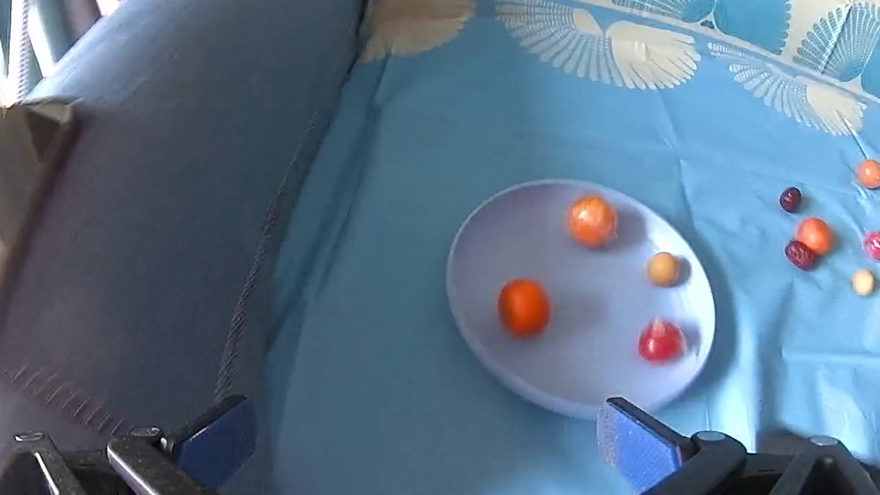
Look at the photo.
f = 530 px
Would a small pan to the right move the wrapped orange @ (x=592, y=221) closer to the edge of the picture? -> no
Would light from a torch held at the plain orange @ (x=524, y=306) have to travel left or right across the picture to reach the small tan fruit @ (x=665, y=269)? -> right
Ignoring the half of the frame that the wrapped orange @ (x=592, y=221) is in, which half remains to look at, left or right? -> left
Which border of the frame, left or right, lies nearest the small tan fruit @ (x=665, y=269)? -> right
